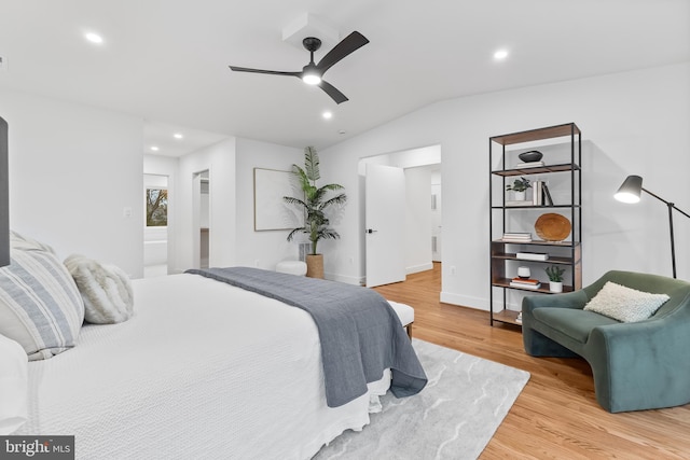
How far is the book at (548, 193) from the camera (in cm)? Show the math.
Endpoints: (542, 181), (550, 205)
True size ~ 25.2 cm
Apparent size = sqrt((550 - 542)**2 + (205 - 181)**2) = 25 px
Focal length ~ 320 px
Depth = focal length * true size / apparent size = 320 * 25.2 / 25 = 322.6 cm
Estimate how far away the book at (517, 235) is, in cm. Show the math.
Endpoints: (503, 236), (531, 236)
True size ~ 29.4 cm
Apparent size = 531 - 503 = 28 px
Depth = focal length * true size / apparent size = 320 * 29.4 / 28 = 336.0 cm
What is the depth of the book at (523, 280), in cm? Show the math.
Endpoints: (511, 279), (539, 282)
True size ~ 28.3 cm
Apparent size = sqrt((539 - 511)**2 + (282 - 279)**2) = 28 px
Depth = focal length * true size / apparent size = 320 * 28.3 / 28 = 323.4 cm
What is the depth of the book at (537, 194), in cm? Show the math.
Endpoints: (537, 180), (538, 205)
True size ~ 25.4 cm
Apparent size = sqrt((538 - 537)**2 + (205 - 180)**2) = 25 px
Depth = focal length * true size / apparent size = 320 * 25.4 / 25 = 325.1 cm
